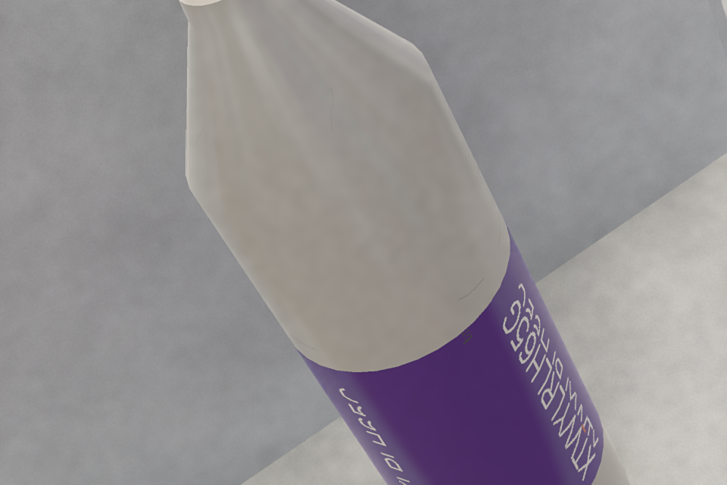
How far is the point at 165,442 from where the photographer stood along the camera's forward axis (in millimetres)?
696

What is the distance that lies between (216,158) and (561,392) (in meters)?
0.173

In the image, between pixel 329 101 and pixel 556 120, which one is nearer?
pixel 329 101

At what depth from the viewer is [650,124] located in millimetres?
720

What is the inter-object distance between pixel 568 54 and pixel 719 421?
17.1cm

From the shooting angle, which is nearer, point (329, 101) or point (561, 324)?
point (329, 101)

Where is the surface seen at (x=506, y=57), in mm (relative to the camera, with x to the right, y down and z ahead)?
(62, -80, 664)

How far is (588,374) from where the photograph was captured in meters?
0.690

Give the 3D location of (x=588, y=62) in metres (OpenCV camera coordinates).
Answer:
(0.100, -0.080, 0.685)

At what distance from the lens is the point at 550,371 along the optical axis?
1.849 ft

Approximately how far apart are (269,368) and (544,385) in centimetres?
17.6

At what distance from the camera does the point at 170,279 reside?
650 mm

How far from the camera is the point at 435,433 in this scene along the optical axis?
0.546 meters

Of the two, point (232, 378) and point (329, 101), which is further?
point (232, 378)

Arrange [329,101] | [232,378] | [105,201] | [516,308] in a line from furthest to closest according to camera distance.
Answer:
1. [232,378]
2. [105,201]
3. [516,308]
4. [329,101]

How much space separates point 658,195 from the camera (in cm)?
74.6

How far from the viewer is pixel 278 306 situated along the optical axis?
0.518 meters

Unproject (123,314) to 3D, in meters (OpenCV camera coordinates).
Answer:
(-0.101, 0.030, 0.649)

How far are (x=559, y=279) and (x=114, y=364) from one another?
0.218 m

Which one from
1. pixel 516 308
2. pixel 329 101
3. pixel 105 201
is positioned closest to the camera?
pixel 329 101

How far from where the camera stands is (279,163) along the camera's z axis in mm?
468

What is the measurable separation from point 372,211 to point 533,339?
0.342 ft

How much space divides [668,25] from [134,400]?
29.1cm
